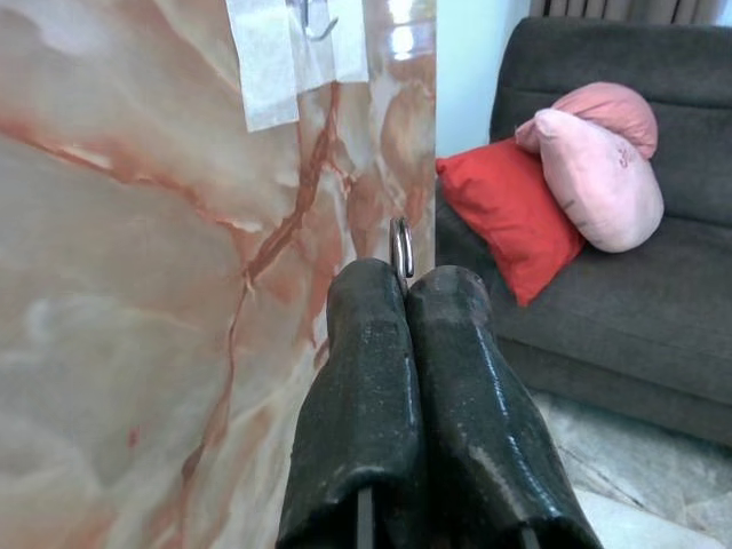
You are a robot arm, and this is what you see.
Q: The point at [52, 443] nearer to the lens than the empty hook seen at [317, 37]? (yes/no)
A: yes
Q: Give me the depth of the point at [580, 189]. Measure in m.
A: 0.881m
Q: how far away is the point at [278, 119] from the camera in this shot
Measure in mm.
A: 201mm
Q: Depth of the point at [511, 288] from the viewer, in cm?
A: 93.0cm
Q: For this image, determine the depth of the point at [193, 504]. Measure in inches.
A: 7.5in
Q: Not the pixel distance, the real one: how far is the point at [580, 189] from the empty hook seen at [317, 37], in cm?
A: 79.4cm
